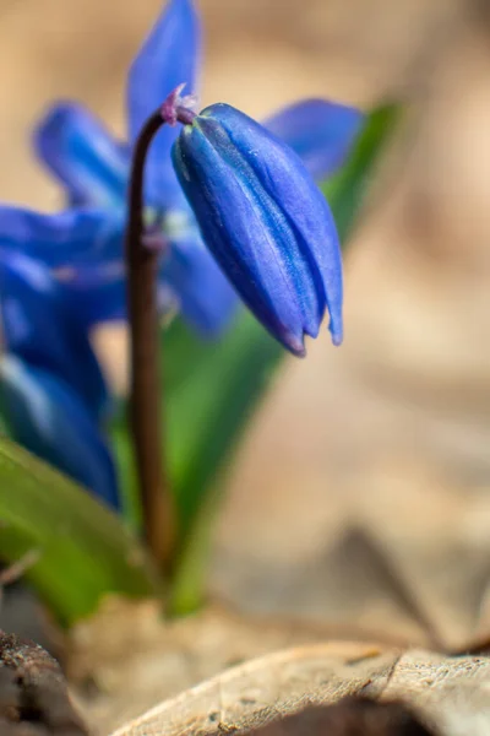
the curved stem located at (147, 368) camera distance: 9 centimeters
